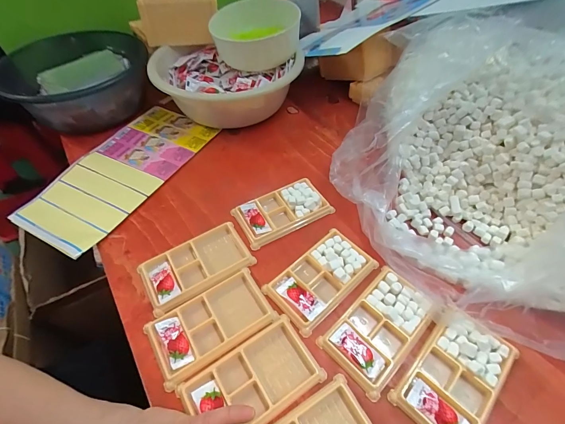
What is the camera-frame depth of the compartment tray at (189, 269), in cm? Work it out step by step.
Opposite edges: (146, 292), (241, 239)
Actual span across the line of sight: about 14.3 cm
Apparent span = sqrt((241 - 146)^2 + (292 - 239)^2) = 109 px
Focal length: about 300 px
Depth = focal length * actual span / apparent span = 300 * 14.3 / 109 = 39.4 cm
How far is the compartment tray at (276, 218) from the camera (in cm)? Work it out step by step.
Opposite edges: (242, 230), (319, 192)
Actual span across the line of sight: about 12.8 cm
Apparent span = sqrt((319 - 242)^2 + (230 - 192)^2) = 86 px
Depth = focal length * actual span / apparent span = 300 * 12.8 / 86 = 44.7 cm
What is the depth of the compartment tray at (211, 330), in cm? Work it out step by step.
Opposite edges: (156, 360), (262, 292)
Actual span across the line of sight: about 14.6 cm
Apparent span = sqrt((262 - 156)^2 + (360 - 292)^2) = 126 px
Depth = focal length * actual span / apparent span = 300 * 14.6 / 126 = 34.8 cm
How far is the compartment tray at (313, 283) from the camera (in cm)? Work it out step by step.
Opposite edges: (353, 243), (284, 312)
Actual span across the line of sight: about 12.4 cm
Apparent span = sqrt((353 - 284)^2 + (312 - 243)^2) = 98 px
Depth = focal length * actual span / apparent span = 300 * 12.4 / 98 = 38.0 cm
